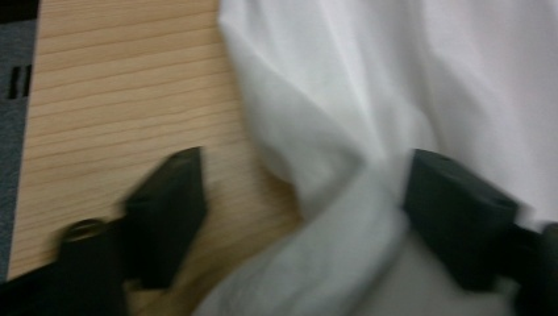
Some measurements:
Q: In the actual world, the spot at (540, 104) is how far from the spot at (126, 232), in metres? Round it. Leave out the unit.
A: 0.19
Q: how far away is the spot at (91, 152) from the camera in this shot
I need it in metres. Round it. Leave out the unit.
A: 0.13
Q: The spot at (258, 67) closer than the spot at (200, 44)?
A: yes
Q: In this picture, how far from the camera is the spot at (163, 149), in metres? Round it. Leave out the unit.
A: 0.13
Q: Tell me the distance from the viewpoint to the spot at (540, 104). I need it in metres. Round it. Leave out the unit.
A: 0.14
